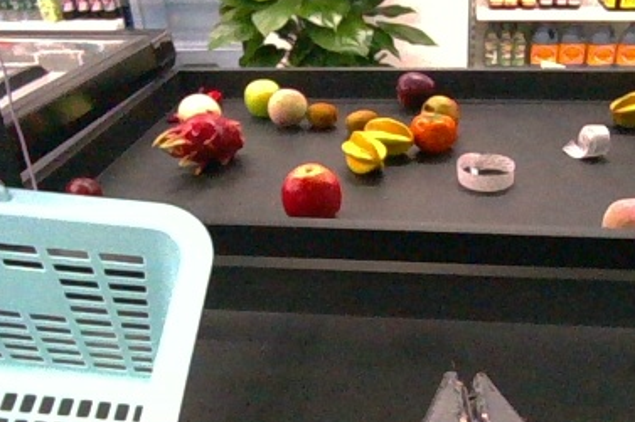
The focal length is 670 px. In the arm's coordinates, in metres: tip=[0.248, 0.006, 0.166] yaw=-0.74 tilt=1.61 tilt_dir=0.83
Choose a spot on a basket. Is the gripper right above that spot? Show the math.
Basket: pixel (24, 249)
Spot straight below the gripper: below the picture
Error right in the picture ≈ -0.249 m
Error up in the picture ≈ 0.293 m
Picture right, in the arm's axes = (cos(yaw), sin(yaw)) = (cos(-0.74), sin(-0.74)) = (0.738, -0.674)
Picture up, in the arm's axes = (-sin(yaw), cos(yaw)) = (0.674, 0.738)
Move = error right · picture right + error up · picture up = -0.249 · (0.738, -0.674) + 0.293 · (0.674, 0.738) = (0.014, 0.384) m
Target = tip + move = (0.248, 0.006) + (0.014, 0.384) = (0.262, 0.390) m
Length of the move = √(0.014² + 0.384²) = 0.384 m
Lined up (within 0.02 m)? 0.384 ≥ 0.02, so no
